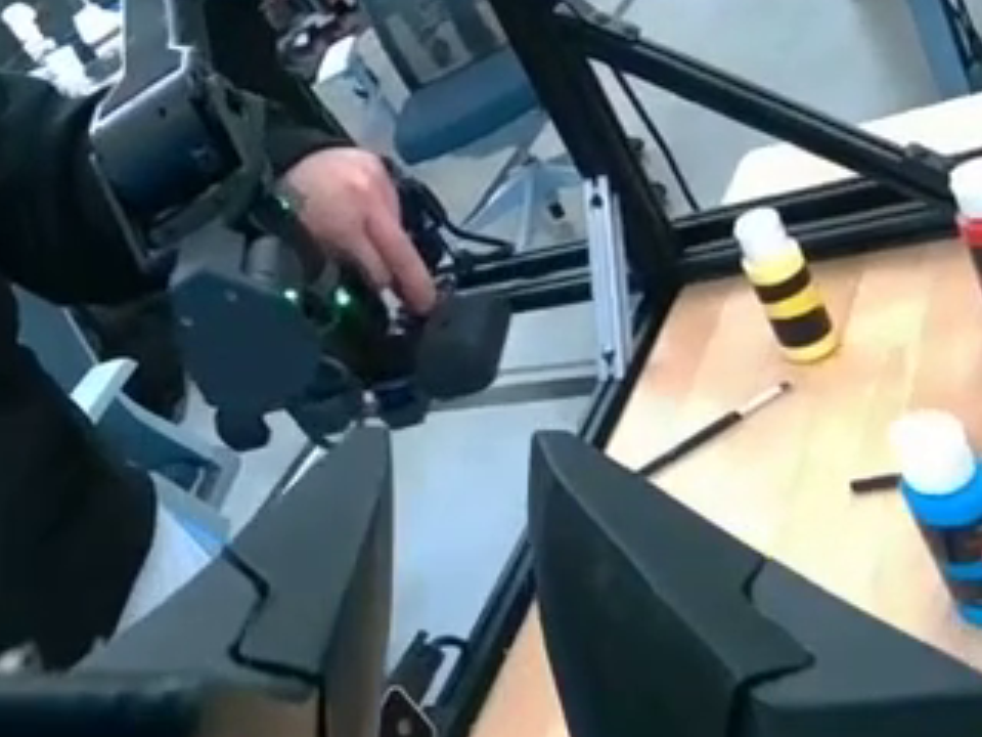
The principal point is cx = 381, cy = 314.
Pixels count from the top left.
Q: Quick one: the blue paint bottle relative to the gripper fingertips, in centimeters, axes x forward, y left, z up?
A: (28.2, -21.6, -5.7)
